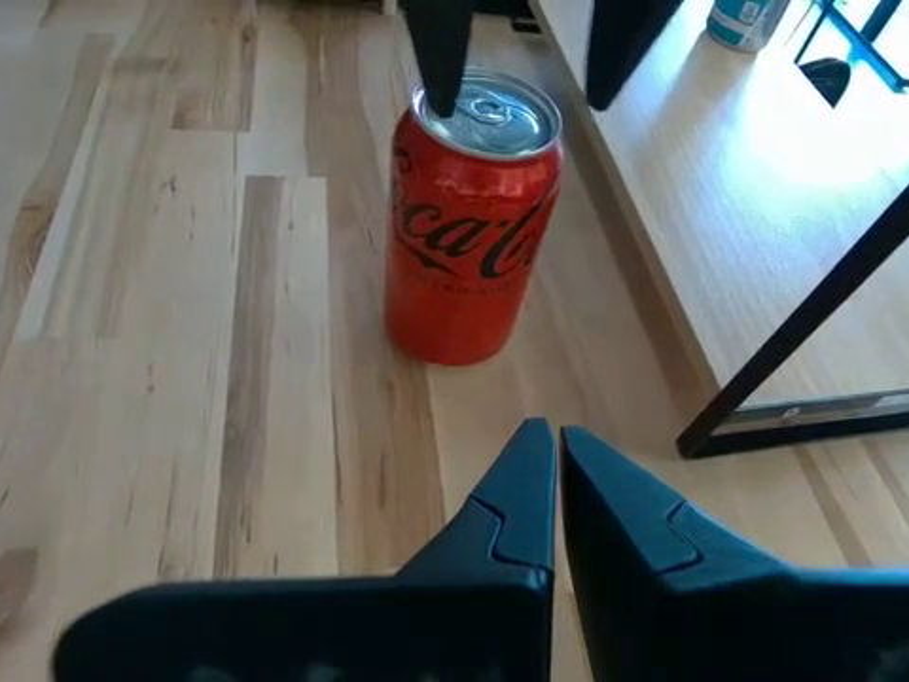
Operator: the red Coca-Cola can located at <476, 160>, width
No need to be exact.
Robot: approx. 0.06 meters
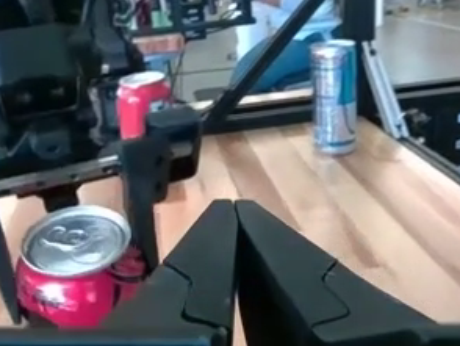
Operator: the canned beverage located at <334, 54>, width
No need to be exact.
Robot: approx. 0.05 meters
